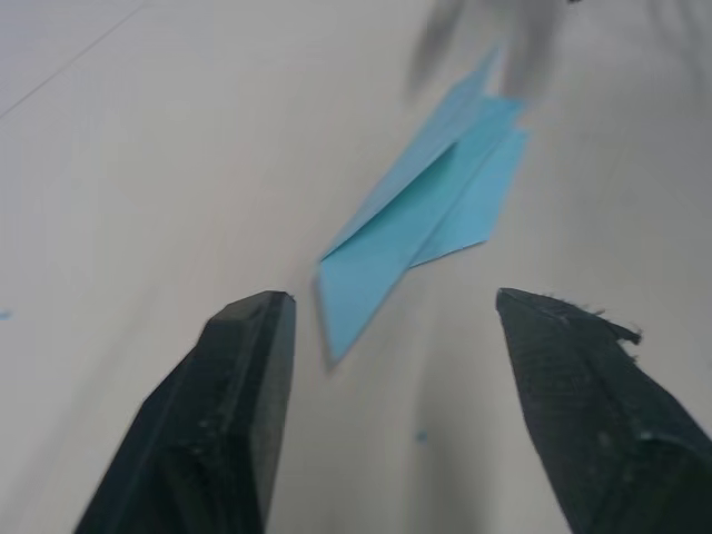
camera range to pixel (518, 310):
8.8 cm.
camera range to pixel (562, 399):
7.1 cm.
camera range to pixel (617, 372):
6.3 cm.
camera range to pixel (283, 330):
8.3 cm.
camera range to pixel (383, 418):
14.2 cm.
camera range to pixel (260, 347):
6.8 cm.
